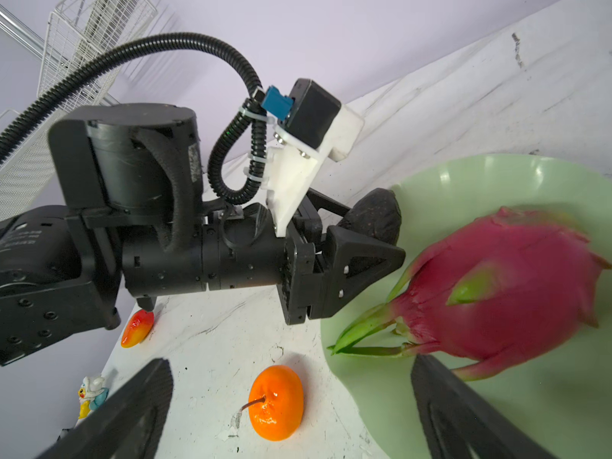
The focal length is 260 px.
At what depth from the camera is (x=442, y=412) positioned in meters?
0.081

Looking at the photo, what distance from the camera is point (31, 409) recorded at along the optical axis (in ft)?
1.787

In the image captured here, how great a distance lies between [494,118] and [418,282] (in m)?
0.238

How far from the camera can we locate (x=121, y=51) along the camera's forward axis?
12.7 centimetres

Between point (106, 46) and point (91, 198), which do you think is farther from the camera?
point (106, 46)

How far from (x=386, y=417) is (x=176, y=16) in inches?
25.67

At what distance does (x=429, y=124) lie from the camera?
0.368 m

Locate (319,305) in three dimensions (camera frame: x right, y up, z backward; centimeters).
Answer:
(0.9, -5.1, -18.7)

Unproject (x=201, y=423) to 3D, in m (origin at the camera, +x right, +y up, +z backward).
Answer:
(-0.145, -0.250, -0.352)

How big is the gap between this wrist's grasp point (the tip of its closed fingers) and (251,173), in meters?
0.101

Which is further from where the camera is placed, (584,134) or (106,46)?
(106,46)

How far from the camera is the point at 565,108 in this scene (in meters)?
0.275

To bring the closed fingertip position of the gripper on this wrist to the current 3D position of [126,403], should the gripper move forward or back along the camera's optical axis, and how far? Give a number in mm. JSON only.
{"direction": "back", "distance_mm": 25}

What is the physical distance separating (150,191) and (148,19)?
1.658 feet

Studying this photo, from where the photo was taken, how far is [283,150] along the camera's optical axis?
161mm

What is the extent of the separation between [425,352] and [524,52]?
0.370 meters

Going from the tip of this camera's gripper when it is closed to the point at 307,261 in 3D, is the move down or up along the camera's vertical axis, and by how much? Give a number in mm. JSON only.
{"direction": "up", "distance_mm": 29}

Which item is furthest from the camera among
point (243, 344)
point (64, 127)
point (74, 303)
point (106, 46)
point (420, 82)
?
point (106, 46)

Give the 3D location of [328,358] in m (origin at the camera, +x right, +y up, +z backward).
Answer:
(0.019, -0.105, -0.229)

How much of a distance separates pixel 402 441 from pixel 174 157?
8.51 inches

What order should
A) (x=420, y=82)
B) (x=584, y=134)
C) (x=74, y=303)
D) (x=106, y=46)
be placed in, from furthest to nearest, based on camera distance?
1. (x=106, y=46)
2. (x=420, y=82)
3. (x=584, y=134)
4. (x=74, y=303)

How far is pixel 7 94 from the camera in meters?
0.539

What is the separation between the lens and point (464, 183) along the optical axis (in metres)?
0.246

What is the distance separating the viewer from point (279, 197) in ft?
0.544

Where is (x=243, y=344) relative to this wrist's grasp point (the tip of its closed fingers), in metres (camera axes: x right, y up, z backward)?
(-0.084, -0.109, -0.280)

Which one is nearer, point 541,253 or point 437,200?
point 541,253
